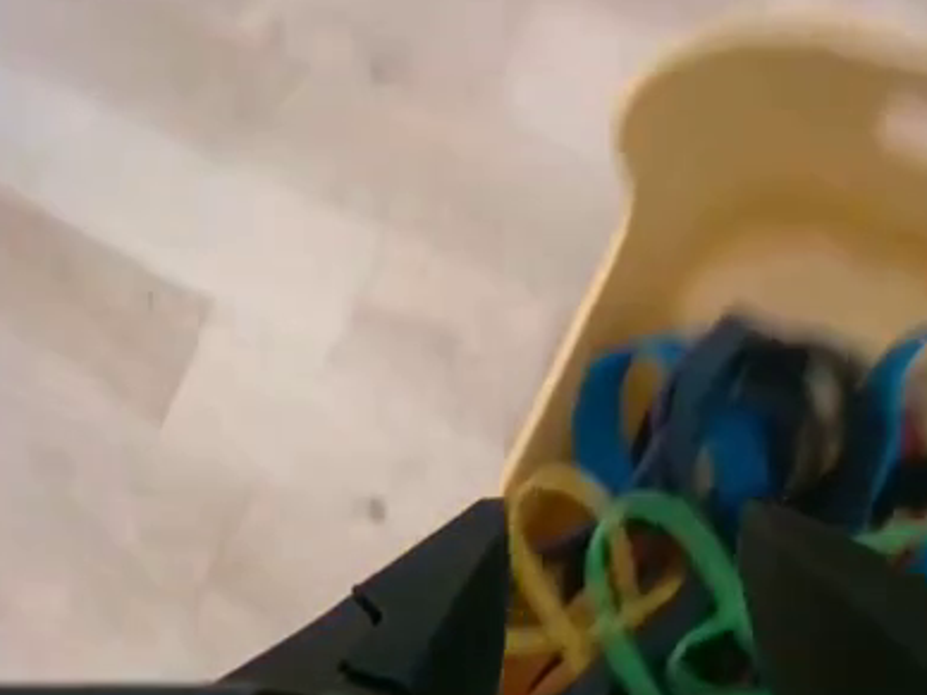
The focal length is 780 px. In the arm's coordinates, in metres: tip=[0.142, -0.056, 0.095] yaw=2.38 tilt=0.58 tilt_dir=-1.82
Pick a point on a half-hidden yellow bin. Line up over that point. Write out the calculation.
Half-hidden yellow bin: at (889, 180)
Spot straight below the gripper: (682, 518)
Gap right in the picture ≈ 0.046 m
Gap up in the picture ≈ 0.073 m
Picture right, in the arm's axes = (cos(yaw), sin(yaw)) = (cos(2.38), sin(2.38)) = (-0.724, 0.690)
Picture up, in the arm's axes = (-sin(yaw), cos(yaw)) = (-0.690, -0.724)
Move = gap right * picture right + gap up * picture up = 0.046 * (-0.724, 0.690) + 0.073 * (-0.690, -0.724) = (-0.084, -0.021) m
Goal = tip + move = (0.142, -0.056) + (-0.084, -0.021) = (0.058, -0.077) m
Length of the move = sqrt((-0.084)^2 + (-0.021)^2) = 0.087 m
Already lined up (within 0.02 m)? 0.087 >= 0.02, so no
